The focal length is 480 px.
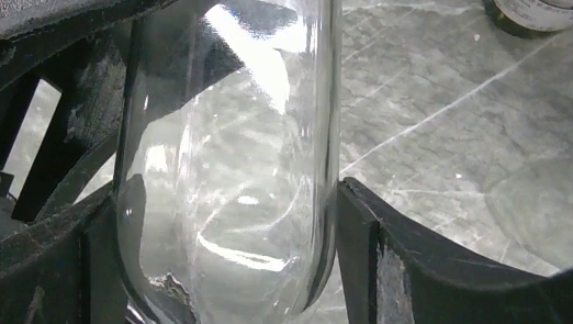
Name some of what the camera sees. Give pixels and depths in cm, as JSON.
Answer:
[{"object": "bottle", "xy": [233, 172], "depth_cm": 12.6}]

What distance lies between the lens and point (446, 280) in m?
0.065

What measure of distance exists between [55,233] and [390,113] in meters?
0.321

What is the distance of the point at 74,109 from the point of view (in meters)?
0.171

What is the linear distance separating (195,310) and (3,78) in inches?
2.91

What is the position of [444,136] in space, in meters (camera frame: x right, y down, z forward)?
(0.121, -0.020, 0.376)

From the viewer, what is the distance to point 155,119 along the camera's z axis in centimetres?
12.7

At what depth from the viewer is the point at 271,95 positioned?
0.420 feet

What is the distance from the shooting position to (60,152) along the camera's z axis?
0.169 metres

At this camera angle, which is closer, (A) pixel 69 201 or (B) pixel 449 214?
(A) pixel 69 201

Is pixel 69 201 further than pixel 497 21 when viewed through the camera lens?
No

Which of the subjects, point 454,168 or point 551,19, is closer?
point 551,19

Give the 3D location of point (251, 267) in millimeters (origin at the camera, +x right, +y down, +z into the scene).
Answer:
(-9, 27, 125)

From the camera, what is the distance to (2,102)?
0.145 m

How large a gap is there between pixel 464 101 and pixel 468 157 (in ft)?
0.142

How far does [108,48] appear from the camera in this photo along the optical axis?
0.172 meters

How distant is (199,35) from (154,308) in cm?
7.4

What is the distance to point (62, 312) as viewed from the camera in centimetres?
8.0
